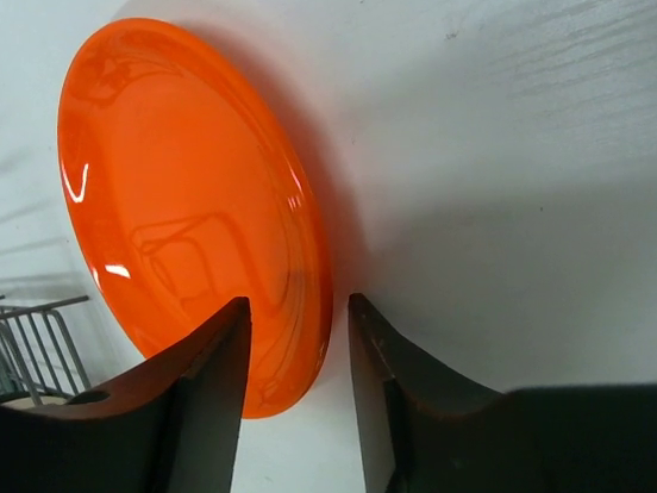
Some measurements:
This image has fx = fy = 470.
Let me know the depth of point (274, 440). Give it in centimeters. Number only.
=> 21
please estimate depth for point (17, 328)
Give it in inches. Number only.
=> 15
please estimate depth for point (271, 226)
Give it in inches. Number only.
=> 6
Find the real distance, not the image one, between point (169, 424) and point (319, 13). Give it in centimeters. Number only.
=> 10
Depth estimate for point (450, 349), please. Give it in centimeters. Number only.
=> 14
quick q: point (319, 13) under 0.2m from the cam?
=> Yes
